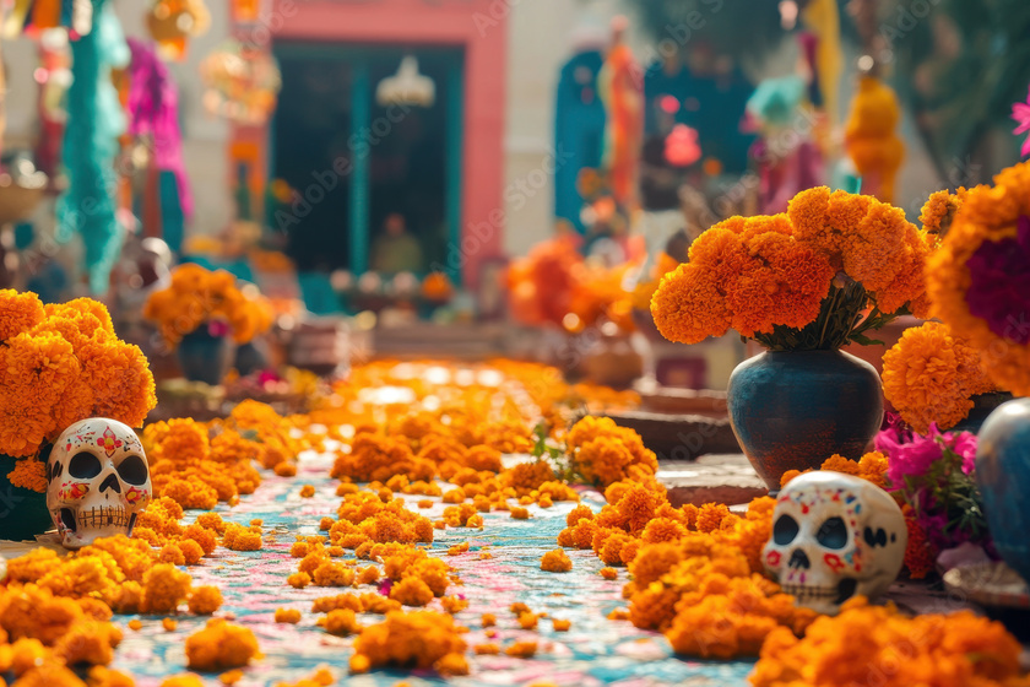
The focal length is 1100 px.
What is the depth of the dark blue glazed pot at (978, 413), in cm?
350.2
